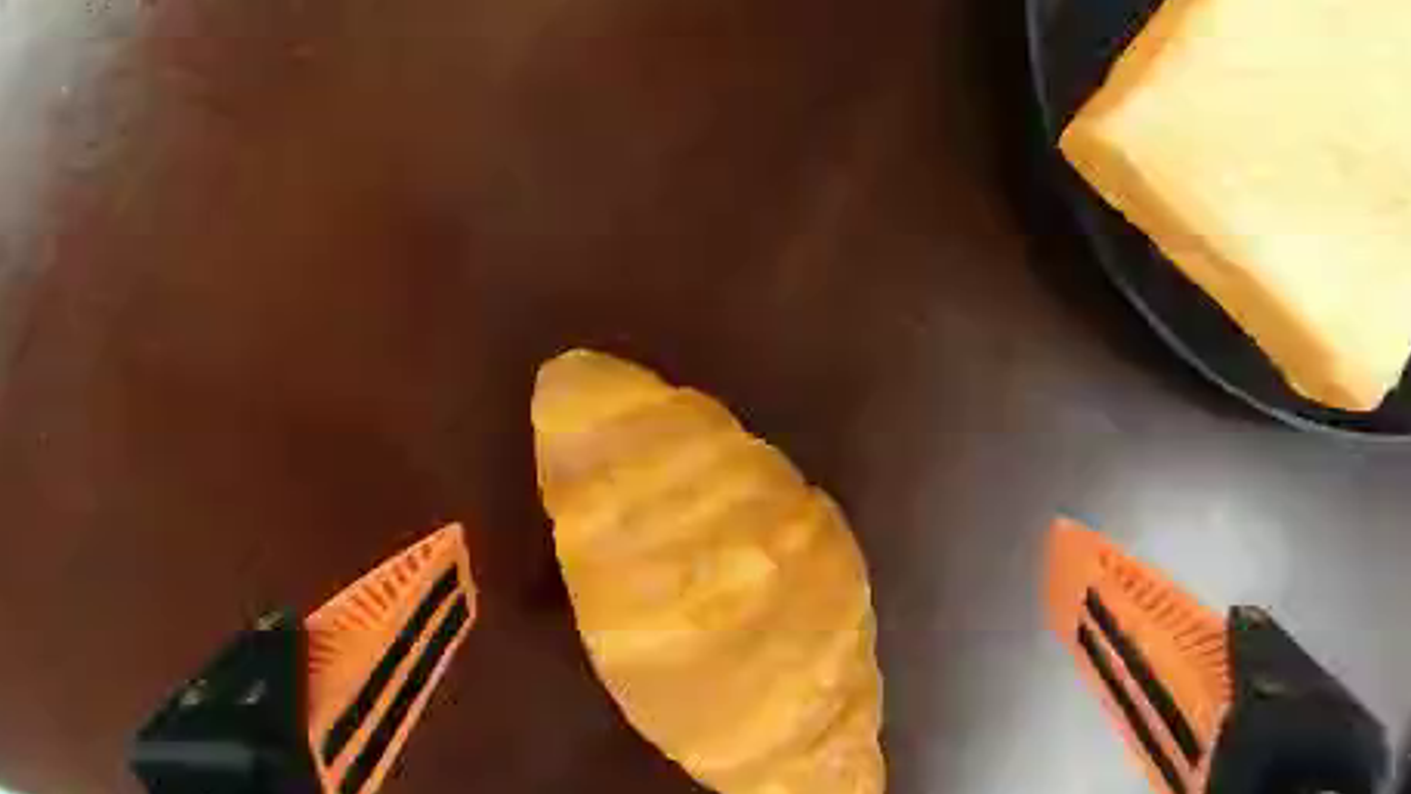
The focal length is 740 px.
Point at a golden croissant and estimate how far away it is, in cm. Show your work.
Position in the image: (711, 566)
Endpoints: (587, 646), (863, 567)
Size in the image = sqrt((863 - 587)**2 + (646 - 567)**2) = 287 px
Physical size ~ 6.5 cm
Depth = focal length * physical size / size in the image = 740 * 6.5 / 287 = 16.8 cm
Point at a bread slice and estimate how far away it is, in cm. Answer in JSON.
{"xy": [1316, 131], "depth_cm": 19.0}
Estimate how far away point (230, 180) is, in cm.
17.5
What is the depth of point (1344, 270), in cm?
19.3
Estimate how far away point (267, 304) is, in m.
0.177
